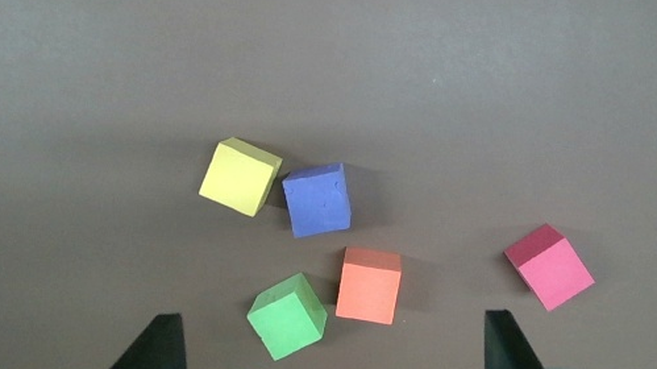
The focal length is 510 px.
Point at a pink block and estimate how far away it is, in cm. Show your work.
Location: (543, 256)
Edge pixels: (528, 234), (569, 297)
Size in the image = sqrt((569 - 528)**2 + (297 - 234)**2) = 75 px
Physical size ~ 7.7 cm
Distance = focal length * physical size / size in the image = 510 * 7.7 / 75 = 52.4 cm
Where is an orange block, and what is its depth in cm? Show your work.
Location: (370, 282)
Edge pixels: (364, 319), (375, 250)
Size in the image = sqrt((375 - 364)**2 + (319 - 250)**2) = 70 px
Physical size ~ 7.5 cm
Distance = focal length * physical size / size in the image = 510 * 7.5 / 70 = 54.6 cm
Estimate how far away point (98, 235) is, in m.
0.597
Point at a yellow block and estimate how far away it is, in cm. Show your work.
Location: (241, 173)
Edge pixels: (211, 163), (269, 188)
Size in the image = sqrt((269 - 211)**2 + (188 - 163)**2) = 63 px
Physical size ~ 6.5 cm
Distance = focal length * physical size / size in the image = 510 * 6.5 / 63 = 52.6 cm
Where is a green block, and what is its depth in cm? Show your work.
Location: (289, 315)
Edge pixels: (258, 334), (318, 300)
Size in the image = sqrt((318 - 258)**2 + (334 - 300)**2) = 69 px
Physical size ~ 7.2 cm
Distance = focal length * physical size / size in the image = 510 * 7.2 / 69 = 53.2 cm
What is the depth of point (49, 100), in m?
0.583
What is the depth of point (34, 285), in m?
0.604
